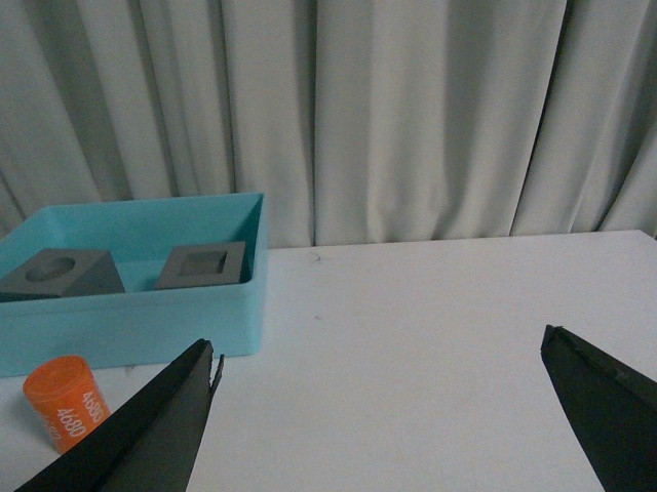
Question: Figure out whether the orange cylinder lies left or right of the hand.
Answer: Left

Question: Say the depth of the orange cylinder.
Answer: Roughly 33 cm

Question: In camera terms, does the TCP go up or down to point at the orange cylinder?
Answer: Down

